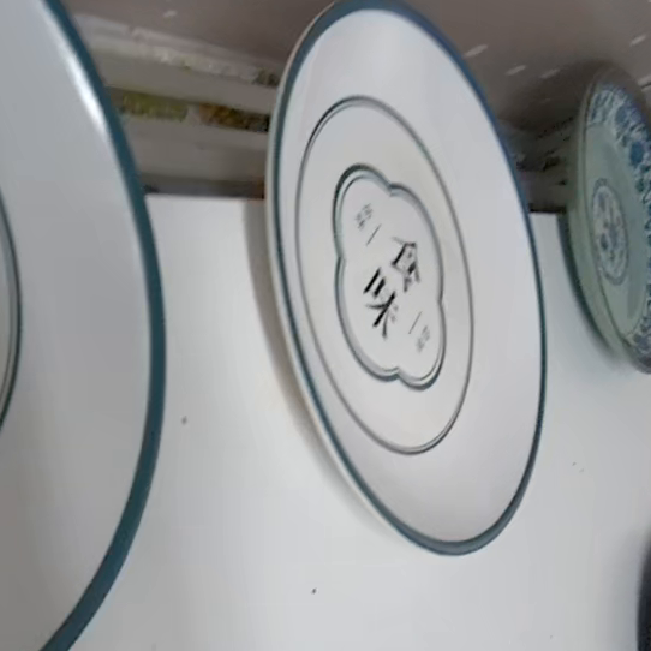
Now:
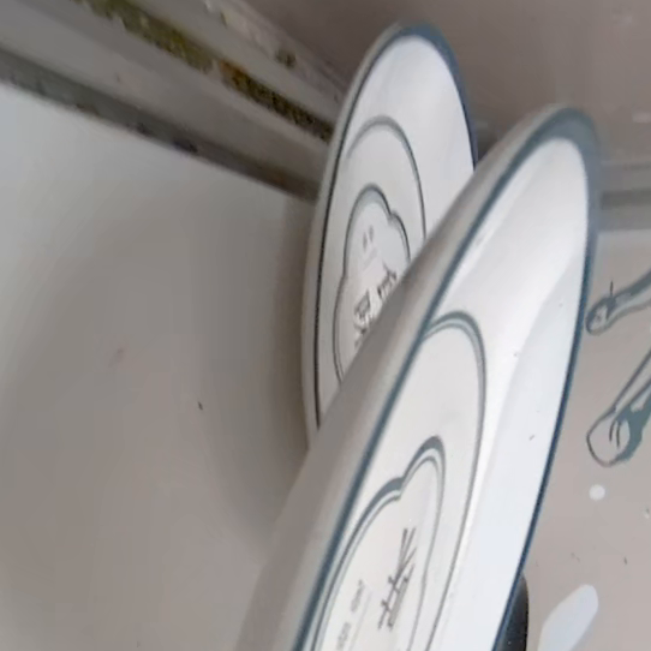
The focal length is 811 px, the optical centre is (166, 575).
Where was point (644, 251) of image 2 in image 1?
out of view
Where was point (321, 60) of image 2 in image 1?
hidden
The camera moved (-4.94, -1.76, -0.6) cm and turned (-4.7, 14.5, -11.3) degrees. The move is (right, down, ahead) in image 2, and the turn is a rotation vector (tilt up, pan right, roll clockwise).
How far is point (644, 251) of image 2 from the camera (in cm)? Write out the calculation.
Same point in image 1: out of view, so can't triangulate
Depth ~ 53.1 cm
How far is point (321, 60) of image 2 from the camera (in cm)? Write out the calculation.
Same point in image 1: hidden, so can't triangulate
Depth ~ 34.7 cm
